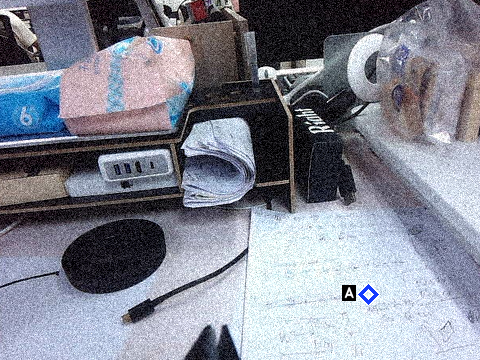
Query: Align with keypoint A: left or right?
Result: right
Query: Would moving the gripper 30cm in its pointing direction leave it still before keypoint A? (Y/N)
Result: N
